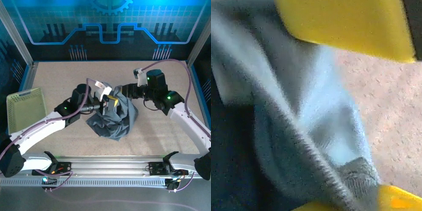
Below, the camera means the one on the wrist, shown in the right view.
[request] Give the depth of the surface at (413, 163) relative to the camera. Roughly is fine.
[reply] 0.43 metres.
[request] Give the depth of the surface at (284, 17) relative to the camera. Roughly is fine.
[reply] 0.10 metres.
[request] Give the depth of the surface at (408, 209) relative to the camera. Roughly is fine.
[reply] 0.07 metres.
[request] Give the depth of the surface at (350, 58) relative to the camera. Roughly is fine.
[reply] 0.52 metres.
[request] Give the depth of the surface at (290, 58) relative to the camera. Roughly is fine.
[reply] 0.10 metres.
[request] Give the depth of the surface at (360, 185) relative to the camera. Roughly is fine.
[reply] 0.08 metres.
